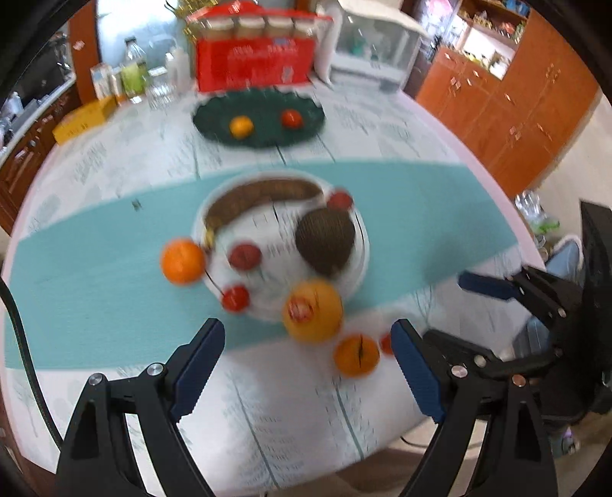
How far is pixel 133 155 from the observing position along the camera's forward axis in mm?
297

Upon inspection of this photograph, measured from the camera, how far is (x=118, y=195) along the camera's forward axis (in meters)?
0.254

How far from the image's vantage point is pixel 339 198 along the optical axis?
0.891 feet

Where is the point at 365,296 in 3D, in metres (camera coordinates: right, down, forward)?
(0.066, 0.040, 0.246)

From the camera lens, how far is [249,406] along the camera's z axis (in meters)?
0.176

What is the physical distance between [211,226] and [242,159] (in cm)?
13.9

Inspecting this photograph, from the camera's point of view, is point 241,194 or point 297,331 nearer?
point 297,331

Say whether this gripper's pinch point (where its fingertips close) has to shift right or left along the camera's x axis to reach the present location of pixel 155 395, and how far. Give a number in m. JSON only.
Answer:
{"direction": "left", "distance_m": 0.048}

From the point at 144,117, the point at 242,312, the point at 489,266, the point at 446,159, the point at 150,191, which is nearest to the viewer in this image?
the point at 242,312

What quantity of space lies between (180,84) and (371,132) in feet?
1.608

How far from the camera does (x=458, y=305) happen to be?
25.9 centimetres

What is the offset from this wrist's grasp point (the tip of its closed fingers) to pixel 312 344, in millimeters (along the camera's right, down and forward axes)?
(8, 46, 82)

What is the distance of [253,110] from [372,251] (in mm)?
350

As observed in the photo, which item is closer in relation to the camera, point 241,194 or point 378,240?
point 241,194

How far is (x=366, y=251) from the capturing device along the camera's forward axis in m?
0.274

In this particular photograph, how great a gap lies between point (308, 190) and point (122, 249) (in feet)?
0.785

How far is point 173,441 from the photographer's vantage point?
0.041m

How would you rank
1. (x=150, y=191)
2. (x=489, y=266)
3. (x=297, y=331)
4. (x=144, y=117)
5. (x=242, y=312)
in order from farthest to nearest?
(x=144, y=117)
(x=489, y=266)
(x=150, y=191)
(x=242, y=312)
(x=297, y=331)

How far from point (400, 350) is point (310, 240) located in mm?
136

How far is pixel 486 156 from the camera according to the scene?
1.323 m

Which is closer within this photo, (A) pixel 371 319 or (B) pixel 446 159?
(A) pixel 371 319

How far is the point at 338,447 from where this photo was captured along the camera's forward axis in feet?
0.544

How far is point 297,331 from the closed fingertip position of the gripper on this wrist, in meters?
0.056

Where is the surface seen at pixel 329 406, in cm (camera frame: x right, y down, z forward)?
(2.3, 13.6, 18.6)

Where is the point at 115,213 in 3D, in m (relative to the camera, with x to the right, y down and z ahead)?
(-0.259, -0.062, 0.240)

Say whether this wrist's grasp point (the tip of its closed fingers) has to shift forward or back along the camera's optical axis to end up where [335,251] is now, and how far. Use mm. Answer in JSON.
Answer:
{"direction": "forward", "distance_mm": 86}
